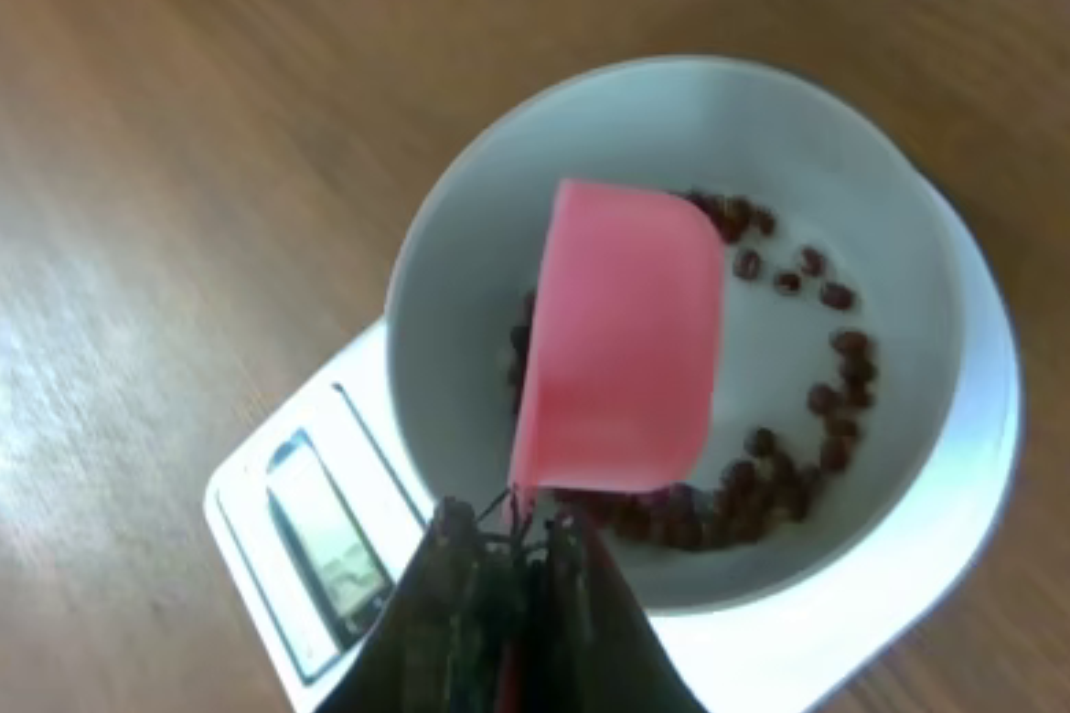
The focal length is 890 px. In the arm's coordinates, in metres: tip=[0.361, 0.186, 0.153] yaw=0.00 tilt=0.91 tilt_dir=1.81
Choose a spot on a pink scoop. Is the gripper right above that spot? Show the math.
Pink scoop: pixel (626, 322)
Where the gripper would land: (666, 598)
Error right in the image ≈ 0.011 m (measured parallel to the ground, though from here the point appears left of the landing spot)
Error up in the image ≈ 0.025 m
Image right, in the arm's axes = (cos(yaw), sin(yaw)) = (cos(0.00), sin(0.00)) = (1.000, 0.000)
Image up, in the arm's axes = (-sin(yaw), cos(yaw)) = (0.000, 1.000)
Move = error right * image right + error up * image up = 0.011 * (1.000, 0.000) + 0.025 * (0.000, 1.000) = (0.011, 0.025) m
Goal = tip + move = (0.361, 0.186) + (0.011, 0.025) = (0.372, 0.211) m
Distance to move = sqrt(0.011^2 + 0.025^2) = 0.027 m
Lined up (within 0.02 m)? 0.027 >= 0.02, so no
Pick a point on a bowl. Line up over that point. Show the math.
Bowl: pixel (668, 122)
Where the gripper would land: (666, 598)
Error right in the image ≈ 0.007 m
Error up in the image ≈ 0.108 m
Image right, in the arm's axes = (cos(yaw), sin(yaw)) = (cos(0.00), sin(0.00)) = (1.000, 0.000)
Image up, in the arm's axes = (-sin(yaw), cos(yaw)) = (0.000, 1.000)
Move = error right * image right + error up * image up = 0.007 * (1.000, 0.000) + 0.108 * (0.000, 1.000) = (0.007, 0.108) m
Goal = tip + move = (0.361, 0.186) + (0.007, 0.108) = (0.368, 0.294) m
Distance to move = sqrt(0.007^2 + 0.108^2) = 0.108 m
Already lined up (within 0.02 m)? 0.108 >= 0.02, so no
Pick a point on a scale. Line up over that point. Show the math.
Scale: pixel (314, 552)
Where the gripper would land: (666, 598)
Error right in the image ≈ -0.110 m
Error up in the image ≈ 0.015 m
Image right, in the arm's axes = (cos(yaw), sin(yaw)) = (cos(0.00), sin(0.00)) = (1.000, 0.000)
Image up, in the arm's axes = (-sin(yaw), cos(yaw)) = (0.000, 1.000)
Move = error right * image right + error up * image up = -0.110 * (1.000, 0.000) + 0.015 * (0.000, 1.000) = (-0.110, 0.015) m
Goal = tip + move = (0.361, 0.186) + (-0.110, 0.015) = (0.251, 0.201) m
Distance to move = sqrt((-0.110)^2 + 0.015^2) = 0.111 m
Already lined up (within 0.02 m)? 0.111 >= 0.02, so no
